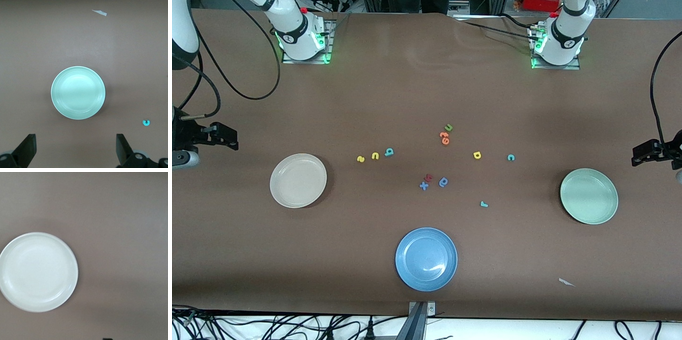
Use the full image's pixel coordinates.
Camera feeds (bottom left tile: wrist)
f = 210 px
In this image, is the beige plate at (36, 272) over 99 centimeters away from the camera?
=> no
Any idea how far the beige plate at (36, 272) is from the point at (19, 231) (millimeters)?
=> 111
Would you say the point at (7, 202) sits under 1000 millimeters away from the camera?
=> yes
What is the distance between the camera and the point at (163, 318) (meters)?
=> 0.567
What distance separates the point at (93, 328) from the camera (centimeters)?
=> 54.9
